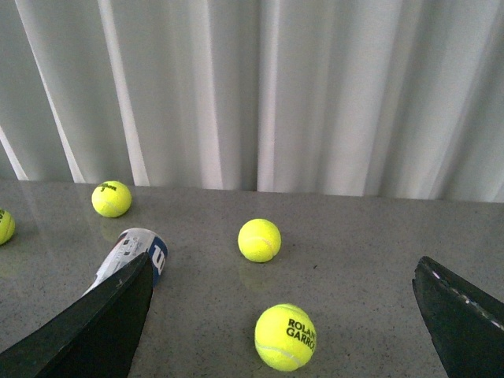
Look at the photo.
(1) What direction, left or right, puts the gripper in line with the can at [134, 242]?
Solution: Left
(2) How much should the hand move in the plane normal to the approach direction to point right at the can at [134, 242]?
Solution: 0.168 metres to the left, 0.199 metres down
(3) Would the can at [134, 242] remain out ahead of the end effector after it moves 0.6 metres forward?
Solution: No
